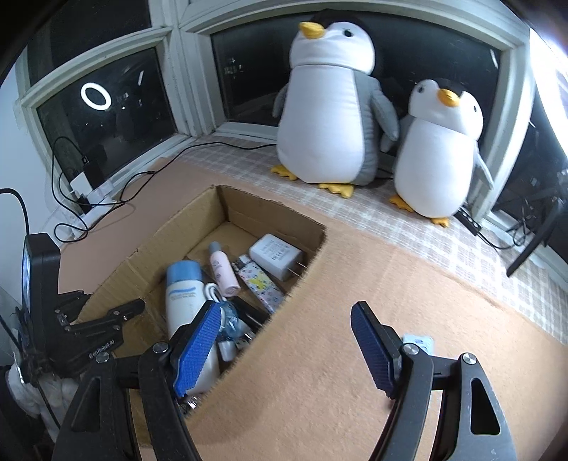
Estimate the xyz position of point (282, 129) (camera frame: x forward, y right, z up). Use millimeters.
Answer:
(325, -4, 191)

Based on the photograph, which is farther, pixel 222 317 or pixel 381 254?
pixel 381 254

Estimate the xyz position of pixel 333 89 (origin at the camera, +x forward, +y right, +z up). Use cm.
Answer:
(23.2, 6.4, 20.8)

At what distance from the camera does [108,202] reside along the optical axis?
0.370 meters

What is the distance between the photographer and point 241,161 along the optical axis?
433 mm

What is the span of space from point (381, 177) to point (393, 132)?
12.2 centimetres

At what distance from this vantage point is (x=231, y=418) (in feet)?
0.498

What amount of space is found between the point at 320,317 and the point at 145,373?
182 mm

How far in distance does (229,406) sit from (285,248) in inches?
6.83

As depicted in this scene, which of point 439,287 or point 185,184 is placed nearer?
point 439,287

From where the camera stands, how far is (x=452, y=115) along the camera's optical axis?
0.564ft

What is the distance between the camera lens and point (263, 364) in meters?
0.187

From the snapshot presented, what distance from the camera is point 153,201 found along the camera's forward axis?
372 mm

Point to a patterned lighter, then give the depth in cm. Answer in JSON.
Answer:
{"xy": [263, 284], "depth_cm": 22.2}

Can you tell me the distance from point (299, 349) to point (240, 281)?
0.098 meters

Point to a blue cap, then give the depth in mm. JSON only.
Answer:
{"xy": [184, 272], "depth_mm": 221}

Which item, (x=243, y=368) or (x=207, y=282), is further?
(x=207, y=282)

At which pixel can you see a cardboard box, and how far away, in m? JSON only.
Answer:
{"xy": [199, 216], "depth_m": 0.266}

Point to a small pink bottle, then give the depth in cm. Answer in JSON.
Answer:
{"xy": [224, 271], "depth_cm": 22.5}

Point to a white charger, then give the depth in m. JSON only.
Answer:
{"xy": [277, 255], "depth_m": 0.228}

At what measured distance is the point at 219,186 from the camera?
10.54 inches

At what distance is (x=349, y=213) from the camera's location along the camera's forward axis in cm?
30.9
